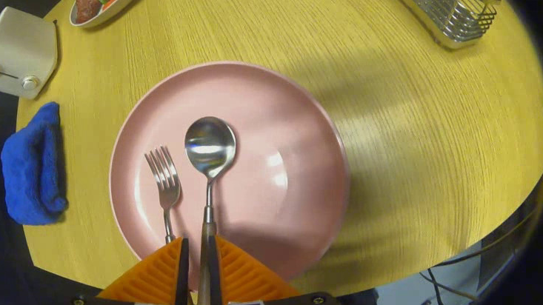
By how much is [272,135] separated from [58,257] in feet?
1.200

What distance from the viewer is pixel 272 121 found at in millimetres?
174

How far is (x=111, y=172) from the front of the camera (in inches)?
6.93

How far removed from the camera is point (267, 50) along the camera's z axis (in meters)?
0.188

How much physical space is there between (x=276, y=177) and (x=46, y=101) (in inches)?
15.21

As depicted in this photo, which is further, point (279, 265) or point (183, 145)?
point (183, 145)

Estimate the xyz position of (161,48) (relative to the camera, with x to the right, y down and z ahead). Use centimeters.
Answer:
(-10.8, -12.7, 21.3)

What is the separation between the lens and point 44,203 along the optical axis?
0.197 meters

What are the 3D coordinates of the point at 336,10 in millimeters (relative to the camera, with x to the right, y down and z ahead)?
(71, -142, 181)

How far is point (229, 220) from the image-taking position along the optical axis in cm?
17.6

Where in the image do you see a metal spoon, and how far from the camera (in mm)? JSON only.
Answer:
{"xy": [209, 155], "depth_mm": 174}

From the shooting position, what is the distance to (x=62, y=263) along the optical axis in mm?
220

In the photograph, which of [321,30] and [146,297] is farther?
[321,30]

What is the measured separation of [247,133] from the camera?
0.179 meters

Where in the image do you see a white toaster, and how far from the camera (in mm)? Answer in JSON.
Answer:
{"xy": [15, 53], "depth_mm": 167}

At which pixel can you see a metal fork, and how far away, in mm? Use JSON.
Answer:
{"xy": [164, 181], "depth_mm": 187}

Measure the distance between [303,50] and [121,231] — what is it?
235 mm

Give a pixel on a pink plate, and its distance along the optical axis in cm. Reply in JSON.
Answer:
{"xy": [298, 166], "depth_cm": 16.9}

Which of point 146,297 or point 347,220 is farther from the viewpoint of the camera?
point 347,220

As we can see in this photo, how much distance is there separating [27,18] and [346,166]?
0.545 metres

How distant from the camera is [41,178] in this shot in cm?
19.6

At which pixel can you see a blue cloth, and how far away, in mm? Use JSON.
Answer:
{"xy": [35, 166], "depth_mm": 188}
